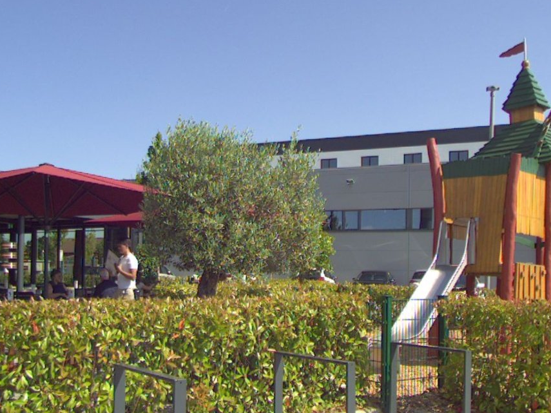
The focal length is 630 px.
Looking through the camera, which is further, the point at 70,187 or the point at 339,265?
the point at 339,265

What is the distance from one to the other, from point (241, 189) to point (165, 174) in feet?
2.60

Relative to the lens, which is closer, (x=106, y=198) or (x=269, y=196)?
(x=269, y=196)

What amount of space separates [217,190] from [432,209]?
20.5 ft

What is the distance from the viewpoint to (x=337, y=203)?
3571 cm

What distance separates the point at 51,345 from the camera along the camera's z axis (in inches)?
172

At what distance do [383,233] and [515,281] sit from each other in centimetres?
2397

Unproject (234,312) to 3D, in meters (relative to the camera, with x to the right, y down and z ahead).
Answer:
(-0.38, 0.93, 5.73)

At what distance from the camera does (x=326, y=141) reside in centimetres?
6707

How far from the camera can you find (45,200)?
13606 millimetres

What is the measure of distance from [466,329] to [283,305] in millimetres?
1872

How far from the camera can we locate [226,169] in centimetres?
680

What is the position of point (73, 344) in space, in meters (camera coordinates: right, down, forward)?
(-1.48, 0.96, 4.43)

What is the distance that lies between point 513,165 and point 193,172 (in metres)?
6.78

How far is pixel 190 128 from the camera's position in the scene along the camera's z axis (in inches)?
259

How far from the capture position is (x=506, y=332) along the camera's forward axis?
19.6ft

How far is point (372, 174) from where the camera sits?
3532 centimetres

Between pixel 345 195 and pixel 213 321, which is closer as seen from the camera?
pixel 213 321

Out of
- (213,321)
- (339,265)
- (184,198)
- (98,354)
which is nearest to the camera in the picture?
(98,354)

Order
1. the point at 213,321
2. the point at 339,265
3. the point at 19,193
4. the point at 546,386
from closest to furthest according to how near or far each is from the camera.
the point at 213,321
the point at 546,386
the point at 19,193
the point at 339,265

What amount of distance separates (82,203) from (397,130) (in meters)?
54.4

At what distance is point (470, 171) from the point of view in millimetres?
11417

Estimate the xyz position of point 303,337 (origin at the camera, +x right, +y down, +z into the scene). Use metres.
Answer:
(0.25, 1.21, 6.05)
